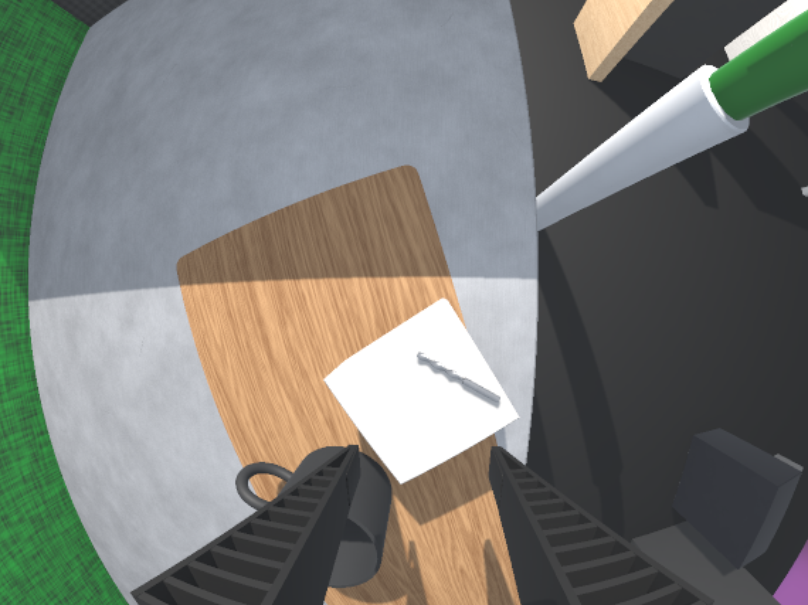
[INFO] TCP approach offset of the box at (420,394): 5 cm.
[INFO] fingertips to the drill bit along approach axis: 5 cm.
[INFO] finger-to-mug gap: 8 cm.
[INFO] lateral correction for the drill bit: Right.
